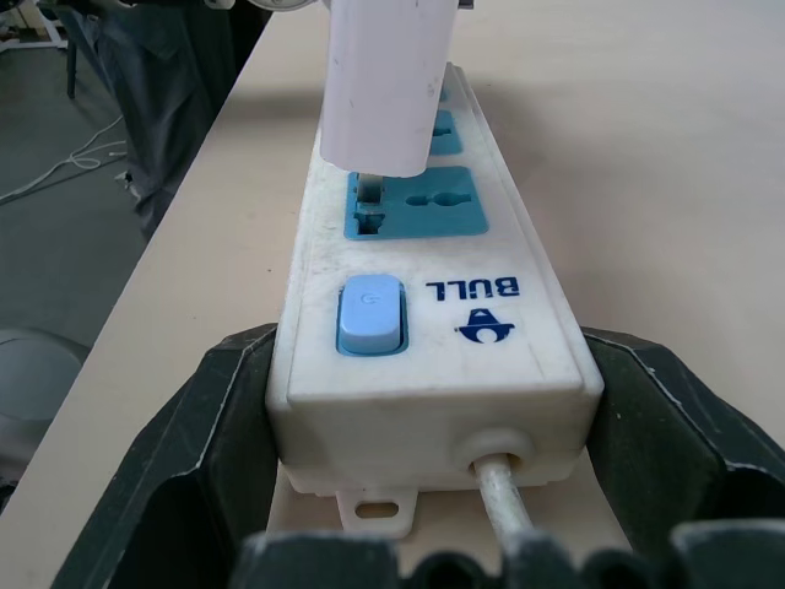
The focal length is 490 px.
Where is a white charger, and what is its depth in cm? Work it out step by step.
Position in the image: (382, 87)
Edge pixels: (323, 99), (437, 103)
Size in the image = √((437 - 323)² + (103 - 99)²) = 114 px
True size ≈ 2.1 cm
Depth = focal length × true size / size in the image = 490 × 2.1 / 114 = 9.0 cm
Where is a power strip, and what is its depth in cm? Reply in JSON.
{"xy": [431, 307], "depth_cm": 8.8}
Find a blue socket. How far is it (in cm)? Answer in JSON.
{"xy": [417, 204], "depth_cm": 11.6}
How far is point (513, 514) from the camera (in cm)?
7.6
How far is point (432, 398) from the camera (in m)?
0.08
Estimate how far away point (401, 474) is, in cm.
8.7
